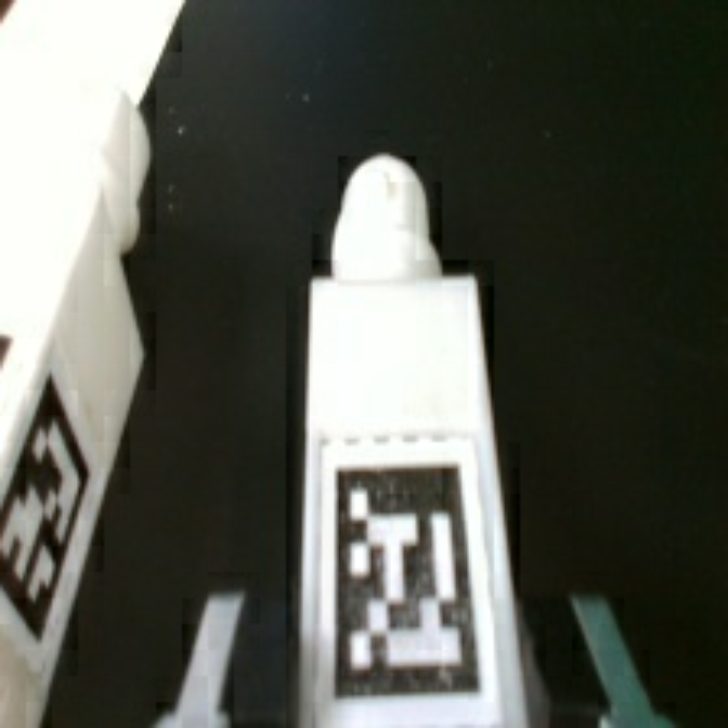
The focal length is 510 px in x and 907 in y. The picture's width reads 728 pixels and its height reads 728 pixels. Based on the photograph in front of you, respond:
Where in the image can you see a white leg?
[398, 391]

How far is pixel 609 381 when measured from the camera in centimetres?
12.9

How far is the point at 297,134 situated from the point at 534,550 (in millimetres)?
94

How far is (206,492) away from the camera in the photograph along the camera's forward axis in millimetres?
111

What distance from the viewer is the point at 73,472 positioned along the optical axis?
99 mm

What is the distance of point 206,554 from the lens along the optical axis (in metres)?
0.106

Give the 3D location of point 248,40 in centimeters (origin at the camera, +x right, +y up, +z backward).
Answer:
(-3.9, 5.8, -16.7)

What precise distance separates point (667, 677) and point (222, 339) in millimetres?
106

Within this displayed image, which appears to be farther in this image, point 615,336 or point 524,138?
point 524,138

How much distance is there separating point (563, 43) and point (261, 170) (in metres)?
0.108

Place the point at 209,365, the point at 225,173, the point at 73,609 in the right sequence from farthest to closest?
1. the point at 225,173
2. the point at 209,365
3. the point at 73,609

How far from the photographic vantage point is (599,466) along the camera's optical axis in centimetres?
12.0

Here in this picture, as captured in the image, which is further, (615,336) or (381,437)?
(615,336)

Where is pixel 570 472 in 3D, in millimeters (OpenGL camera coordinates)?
(46, -15, -119)

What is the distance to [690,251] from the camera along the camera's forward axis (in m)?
0.148

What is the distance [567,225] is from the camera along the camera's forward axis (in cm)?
14.8

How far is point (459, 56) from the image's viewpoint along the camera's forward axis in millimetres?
173

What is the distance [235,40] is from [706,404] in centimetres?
14.8
